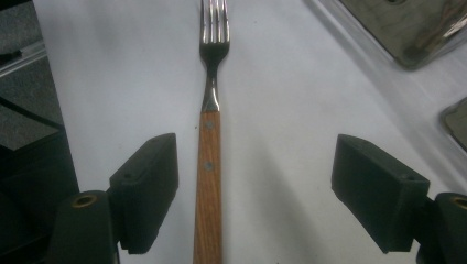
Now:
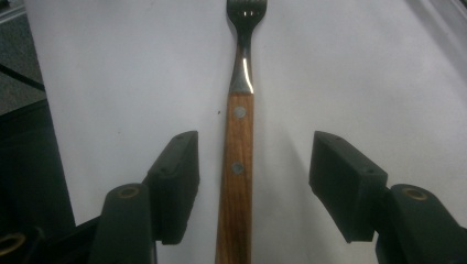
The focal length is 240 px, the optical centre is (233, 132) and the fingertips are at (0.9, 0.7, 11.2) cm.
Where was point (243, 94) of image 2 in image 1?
[211, 111]
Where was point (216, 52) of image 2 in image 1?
[192, 82]
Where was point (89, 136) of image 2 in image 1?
[96, 152]
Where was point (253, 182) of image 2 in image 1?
[222, 176]
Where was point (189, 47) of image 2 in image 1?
[172, 80]
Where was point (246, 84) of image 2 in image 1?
[213, 104]
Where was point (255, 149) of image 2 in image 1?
[224, 153]
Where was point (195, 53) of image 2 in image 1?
[176, 84]
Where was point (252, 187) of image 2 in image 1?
[221, 180]
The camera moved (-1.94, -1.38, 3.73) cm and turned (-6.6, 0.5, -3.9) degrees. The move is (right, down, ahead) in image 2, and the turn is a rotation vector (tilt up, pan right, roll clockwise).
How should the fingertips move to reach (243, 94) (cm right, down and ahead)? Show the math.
Match in image 1: (211, 111)
Lens distortion: small
With the camera's turn undone = (211, 111) rotated by (6.6, -0.5, 3.9) degrees = (211, 81)
Parallax in x = 211 − 243 = -32 px
Pixels from centre = 211 − 233 = -22 px
Depth = (focal length × move right − pixels from centre × move ahead) / parallax = (240 × (-1.94) − (-22) × 3.73) / (-32) = (-465.6 − (-82.06)) / (-32) = -383.54 / (-32) = 12.0 cm
Right of the camera = (x − centre x) × depth / focal length = (243 − 233) × 12.0 / 240 = 0.5 cm
Down from the camera = (y − centre y) × depth / focal length = (94 − 132) × 12.0 / 240 = -1.9 cm
Offset = (right, down, depth) − fingertips = (0.5, -1.9, 12.0) − (0.9, 0.7, 11.2) = (-0.4, -2.6, 0.8) cm
Between the fingers? no
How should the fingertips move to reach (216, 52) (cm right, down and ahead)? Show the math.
Match in image 1: (192, 82)
Lens distortion: small
With the camera's turn undone = (192, 82) rotated by (6.6, -0.5, 3.9) degrees = (193, 49)
Parallax in x = 193 − 216 = -23 px
Pixels from centre = 193 − 233 = -40 px
Depth = (focal length × move right − pixels from centre × move ahead) / parallax = (240 × (-1.94) − (-40) × 3.73) / (-23) = (-465.6 − (-149.2)) / (-23) = -316.4 / (-23) = 13.8 cm
Right of the camera = (x − centre x) × depth / focal length = (216 − 233) × 13.8 / 240 = -1.0 cm
Down from the camera = (y − centre y) × depth / focal length = (52 − 132) × 13.8 / 240 = -4.6 cm
Offset = (right, down, depth) − fingertips = (-1.0, -4.6, 13.8) − (0.9, 0.7, 11.2) = (-1.9, -5.3, 2.6) cm
Between the fingers? no
